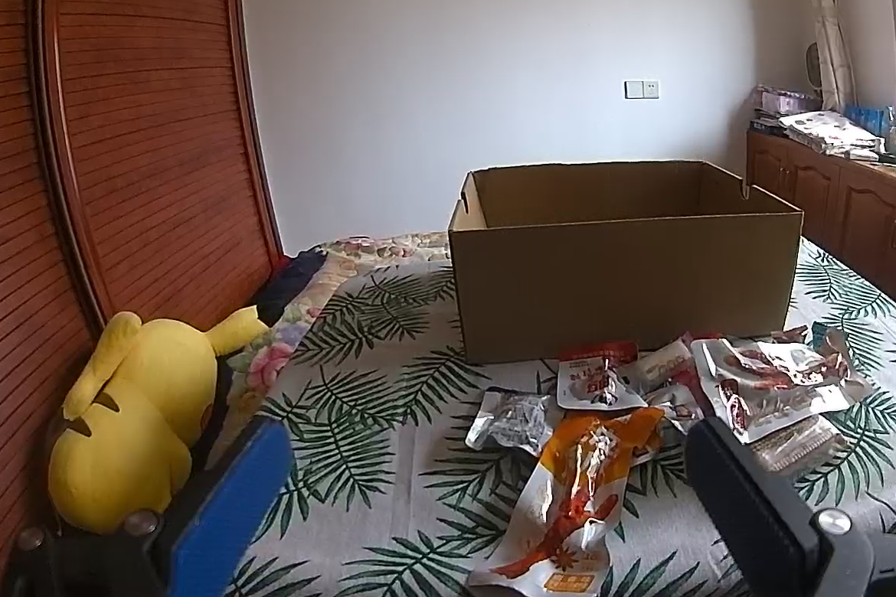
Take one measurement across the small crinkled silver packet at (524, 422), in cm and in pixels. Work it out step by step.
Actual span ~ 5.5 cm
Edges: (475, 417), (552, 425)
Span in the image = sqrt((552 - 475)**2 + (425 - 417)**2) = 77 px
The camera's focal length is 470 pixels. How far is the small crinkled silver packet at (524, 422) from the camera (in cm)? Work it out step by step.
Depth = focal length * actual span / span in the image = 470 * 5.5 / 77 = 33.6 cm
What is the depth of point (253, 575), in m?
0.21
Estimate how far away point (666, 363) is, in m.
0.34
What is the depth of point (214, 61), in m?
0.99
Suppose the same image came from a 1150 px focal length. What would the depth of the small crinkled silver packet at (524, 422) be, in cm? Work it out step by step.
Depth = focal length * actual span / span in the image = 1150 * 5.5 / 77 = 82.1 cm
